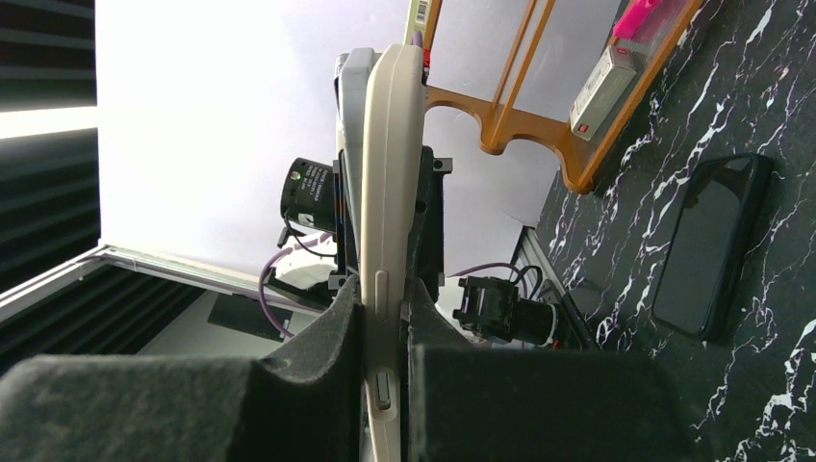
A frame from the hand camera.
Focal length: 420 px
How long is the phone in reality?
148 millimeters or so.

